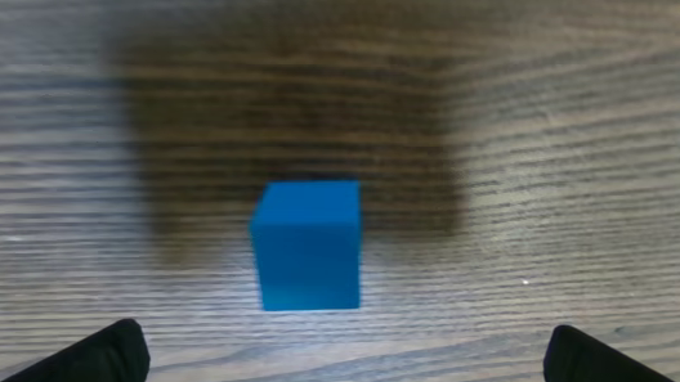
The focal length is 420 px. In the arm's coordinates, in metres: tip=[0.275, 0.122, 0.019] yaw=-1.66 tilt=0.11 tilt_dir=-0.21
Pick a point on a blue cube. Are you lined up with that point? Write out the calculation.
Blue cube: at (308, 243)
Going straight down, the gripper lands at: (344, 322)
Gap right in the picture ≈ -0.009 m
Gap up in the picture ≈ 0.023 m
Picture right, in the arm's axes = (cos(yaw), sin(yaw)) = (cos(-1.66), sin(-1.66)) = (-0.089, -0.996)
Picture up, in the arm's axes = (-sin(yaw), cos(yaw)) = (0.996, -0.089)
Move = gap right · picture right + gap up · picture up = -0.009 · (-0.089, -0.996) + 0.023 · (0.996, -0.089) = (0.024, 0.007) m
Goal = tip + move = (0.275, 0.122) + (0.024, 0.007) = (0.299, 0.129) m
Length of the move = √(0.024² + 0.007²) = 0.025 m
Lined up (within 0.02 m)? 0.025 ≥ 0.02, so no
